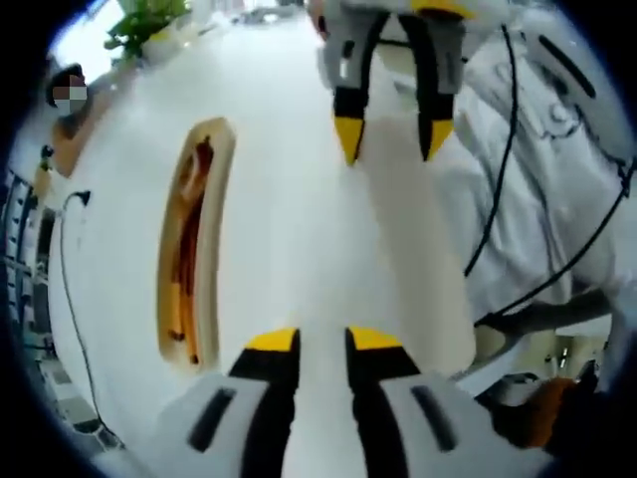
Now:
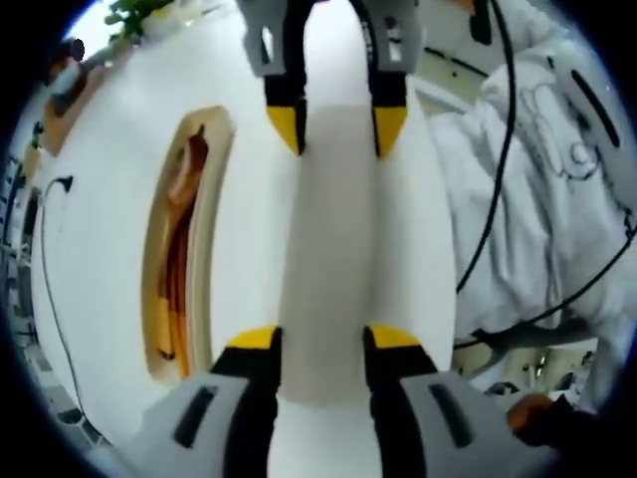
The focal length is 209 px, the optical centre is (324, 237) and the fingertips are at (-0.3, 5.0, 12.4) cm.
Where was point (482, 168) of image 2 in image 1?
[462, 145]
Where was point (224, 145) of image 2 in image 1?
[226, 151]
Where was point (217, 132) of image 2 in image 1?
[220, 140]
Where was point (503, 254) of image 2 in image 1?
[495, 225]
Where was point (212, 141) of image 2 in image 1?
[216, 148]
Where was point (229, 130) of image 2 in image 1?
[230, 138]
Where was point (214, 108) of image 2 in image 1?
[217, 119]
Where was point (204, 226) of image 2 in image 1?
[211, 222]
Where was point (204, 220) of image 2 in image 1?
[211, 217]
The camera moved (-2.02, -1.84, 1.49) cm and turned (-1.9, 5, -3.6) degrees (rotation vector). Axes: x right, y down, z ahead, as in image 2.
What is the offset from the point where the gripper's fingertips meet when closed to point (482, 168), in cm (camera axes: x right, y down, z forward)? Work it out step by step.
In image 1: (462, 145)
Lens distortion: too large to triangulate
Estimated depth ~ 15.0 cm
Right of the camera ~ 15.3 cm
Down from the camera ~ -6.6 cm
From the fingertips = (right, down, depth) - fingertips = (15.3, -6.6, 15.0) - (-0.3, 5.0, 12.4) = (15.6, -11.6, 2.6) cm
Between the fingers? no
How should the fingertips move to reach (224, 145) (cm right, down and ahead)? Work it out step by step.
In image 1: (226, 151)
Lens distortion: noticeable, but triangulation still works here
With the camera's turn undone = (226, 151) rotated by (1.9, -5, 3.6) degrees = (207, 132)
Shift in x = 207 - 224 = -17 px
Pixels from centre = 207 - 324 = -117 px
Depth = (focal length * move right - pixels from centre * move ahead) / shift = (209 * (-2.02) - (-117) * 1.49) / (-17) = (-422.18 - (-174.33)) / (-17) = -247.85 / (-17) = 14.6 cm
Right of the camera ~ -8.2 cm
Down from the camera ~ -7.6 cm
From the fingertips = (right, down, depth) - fingertips = (-8.2, -7.6, 14.6) - (-0.3, 5.0, 12.4) = (-7.9, -12.6, 2.2) cm
Between the fingers? no
